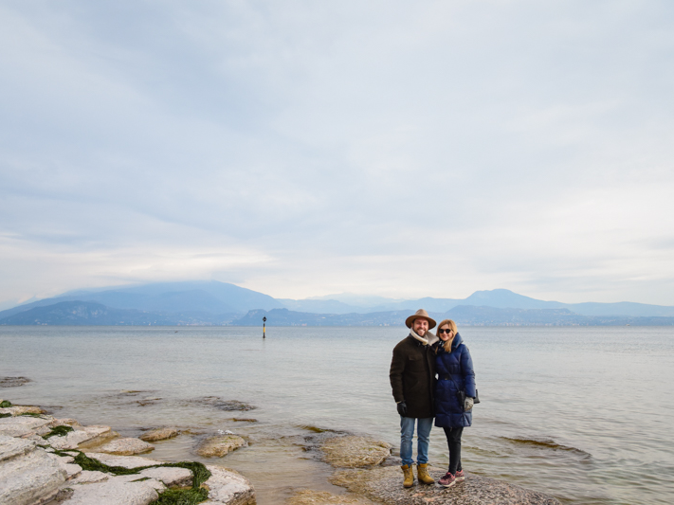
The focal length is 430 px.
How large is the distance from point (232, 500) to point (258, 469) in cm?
331

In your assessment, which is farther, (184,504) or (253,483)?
(253,483)

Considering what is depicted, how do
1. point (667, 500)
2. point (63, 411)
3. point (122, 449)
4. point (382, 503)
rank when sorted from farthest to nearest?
point (63, 411) → point (122, 449) → point (667, 500) → point (382, 503)

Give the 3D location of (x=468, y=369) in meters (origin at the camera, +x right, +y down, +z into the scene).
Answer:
(2.29, 2.08, 7.61)

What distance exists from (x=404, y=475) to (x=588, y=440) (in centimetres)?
902

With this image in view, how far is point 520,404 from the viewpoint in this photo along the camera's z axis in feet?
68.2

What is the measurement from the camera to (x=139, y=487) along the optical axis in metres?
7.00

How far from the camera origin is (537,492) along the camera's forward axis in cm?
919

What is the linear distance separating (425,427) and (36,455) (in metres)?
6.74

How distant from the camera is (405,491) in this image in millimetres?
8329

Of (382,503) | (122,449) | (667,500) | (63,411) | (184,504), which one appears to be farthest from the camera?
(63,411)

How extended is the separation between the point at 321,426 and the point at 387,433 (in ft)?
8.08

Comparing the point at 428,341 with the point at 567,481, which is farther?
the point at 567,481

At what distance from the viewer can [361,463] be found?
10968 mm

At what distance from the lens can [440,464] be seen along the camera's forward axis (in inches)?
438

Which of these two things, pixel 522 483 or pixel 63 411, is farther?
pixel 63 411

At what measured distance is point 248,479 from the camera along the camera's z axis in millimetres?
9528

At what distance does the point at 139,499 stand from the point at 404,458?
15.4ft

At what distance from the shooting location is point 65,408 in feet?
62.7

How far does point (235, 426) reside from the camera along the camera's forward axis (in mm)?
15731

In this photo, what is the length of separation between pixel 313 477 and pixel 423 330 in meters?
4.98

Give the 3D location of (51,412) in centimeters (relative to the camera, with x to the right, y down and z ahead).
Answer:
(-1209, 686, 1790)

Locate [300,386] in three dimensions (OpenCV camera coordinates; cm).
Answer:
(-229, 836, 2661)
